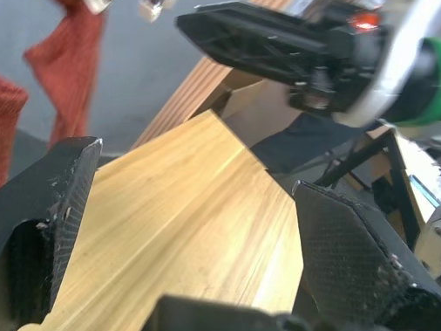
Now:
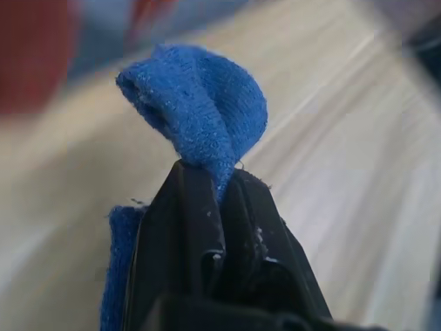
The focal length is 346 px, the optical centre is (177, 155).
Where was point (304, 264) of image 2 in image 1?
on the gripper
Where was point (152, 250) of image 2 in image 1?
on the gripper
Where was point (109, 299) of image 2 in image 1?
on the gripper
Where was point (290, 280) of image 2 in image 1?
on the gripper
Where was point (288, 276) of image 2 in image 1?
on the gripper
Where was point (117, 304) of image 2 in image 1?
on the gripper
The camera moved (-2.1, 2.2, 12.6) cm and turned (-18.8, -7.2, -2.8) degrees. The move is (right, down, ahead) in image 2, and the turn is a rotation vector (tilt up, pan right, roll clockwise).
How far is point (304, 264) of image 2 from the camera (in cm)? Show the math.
Match in image 1: it moves with the camera, so can't triangulate
Depth ≈ 6.7 cm
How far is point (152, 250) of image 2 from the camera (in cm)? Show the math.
Match in image 1: it moves with the camera, so can't triangulate
Depth ≈ 6.7 cm
